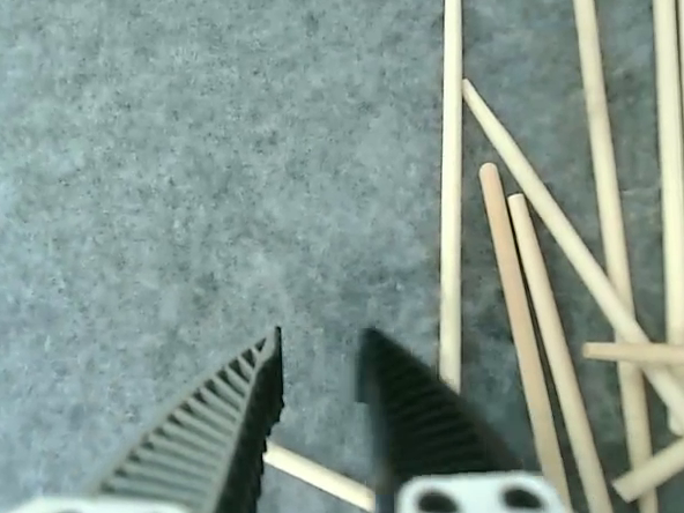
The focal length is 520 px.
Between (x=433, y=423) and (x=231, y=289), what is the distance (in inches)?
3.41

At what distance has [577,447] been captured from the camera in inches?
5.69

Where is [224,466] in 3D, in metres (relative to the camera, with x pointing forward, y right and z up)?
(0.084, -0.019, -0.034)

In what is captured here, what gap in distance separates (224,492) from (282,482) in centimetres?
8.0

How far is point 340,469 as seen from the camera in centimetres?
15.8

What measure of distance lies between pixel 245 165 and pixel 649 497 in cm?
14.8

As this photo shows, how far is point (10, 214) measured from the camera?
17.0 cm

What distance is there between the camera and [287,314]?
0.527 feet

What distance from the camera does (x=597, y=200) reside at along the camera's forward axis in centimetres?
15.3

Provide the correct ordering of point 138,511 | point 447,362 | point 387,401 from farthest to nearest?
point 447,362 > point 387,401 > point 138,511

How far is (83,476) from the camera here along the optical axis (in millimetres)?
164

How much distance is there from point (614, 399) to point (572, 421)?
0.01 m

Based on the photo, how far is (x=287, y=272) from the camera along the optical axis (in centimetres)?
16.1

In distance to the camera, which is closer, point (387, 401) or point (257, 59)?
point (387, 401)

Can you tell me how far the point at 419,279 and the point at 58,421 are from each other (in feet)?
0.40

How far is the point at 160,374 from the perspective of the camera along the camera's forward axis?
163mm

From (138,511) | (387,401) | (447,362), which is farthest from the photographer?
(447,362)

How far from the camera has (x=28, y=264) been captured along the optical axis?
0.17 metres

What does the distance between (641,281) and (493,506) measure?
0.340ft

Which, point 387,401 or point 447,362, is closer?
point 387,401

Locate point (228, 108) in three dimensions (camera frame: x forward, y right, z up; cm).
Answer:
(16.7, -3.6, 4.8)

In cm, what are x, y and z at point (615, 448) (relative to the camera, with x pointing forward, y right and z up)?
(14.7, 7.5, -5.3)

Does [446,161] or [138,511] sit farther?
[446,161]
